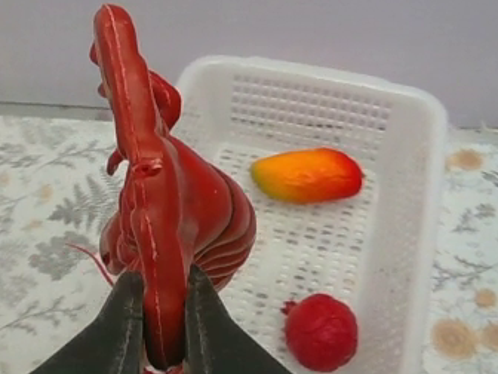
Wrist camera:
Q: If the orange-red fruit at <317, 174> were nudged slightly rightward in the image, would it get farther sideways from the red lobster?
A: Yes
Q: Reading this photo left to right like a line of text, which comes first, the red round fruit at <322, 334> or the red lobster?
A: The red lobster
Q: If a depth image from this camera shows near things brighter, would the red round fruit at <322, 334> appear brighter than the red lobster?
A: No
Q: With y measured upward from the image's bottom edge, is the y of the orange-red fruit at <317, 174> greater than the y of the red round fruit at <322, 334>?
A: Yes
